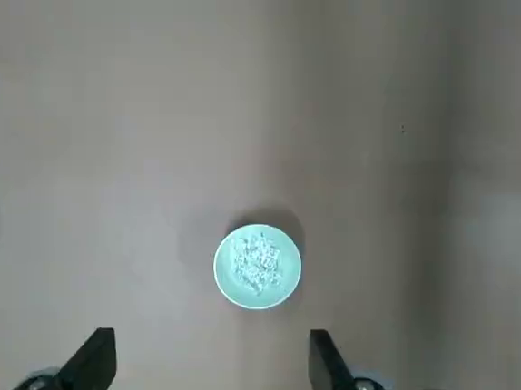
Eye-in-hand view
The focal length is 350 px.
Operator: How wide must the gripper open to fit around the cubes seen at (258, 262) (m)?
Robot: Around 0.077 m
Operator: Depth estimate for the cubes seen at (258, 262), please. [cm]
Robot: Around 57.6 cm
